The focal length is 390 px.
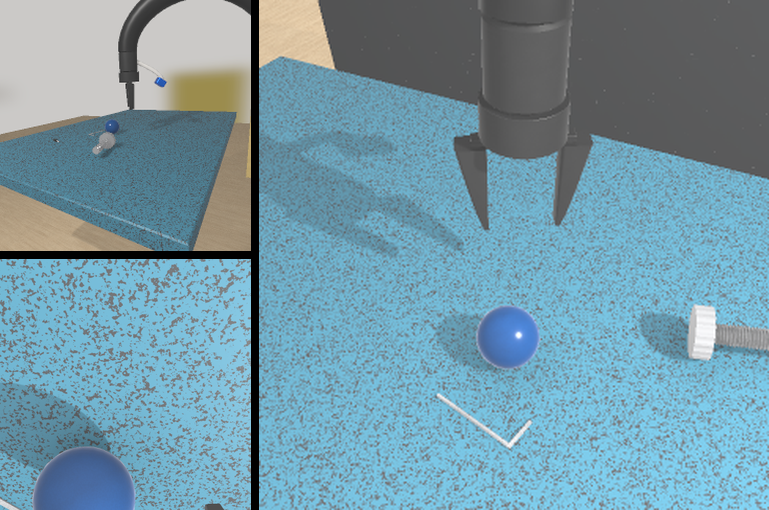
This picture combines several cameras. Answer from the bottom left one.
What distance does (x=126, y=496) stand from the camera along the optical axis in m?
0.202

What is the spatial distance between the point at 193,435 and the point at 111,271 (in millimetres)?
106

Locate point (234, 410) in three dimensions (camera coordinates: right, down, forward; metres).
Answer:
(0.061, 0.015, 0.213)

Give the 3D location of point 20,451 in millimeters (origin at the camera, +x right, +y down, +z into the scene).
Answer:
(-64, 41, 239)

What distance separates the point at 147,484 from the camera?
25.0 centimetres

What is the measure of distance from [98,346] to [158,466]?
0.090 meters

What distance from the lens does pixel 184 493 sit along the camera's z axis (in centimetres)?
25.3

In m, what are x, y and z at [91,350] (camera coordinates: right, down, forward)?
(-0.017, -0.018, 0.197)

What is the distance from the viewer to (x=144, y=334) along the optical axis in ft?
0.624

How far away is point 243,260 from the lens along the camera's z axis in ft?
0.551

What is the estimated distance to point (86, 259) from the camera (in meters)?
0.172

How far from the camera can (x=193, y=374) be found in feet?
0.662

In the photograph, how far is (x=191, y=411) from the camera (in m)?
0.215

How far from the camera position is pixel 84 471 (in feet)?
0.644
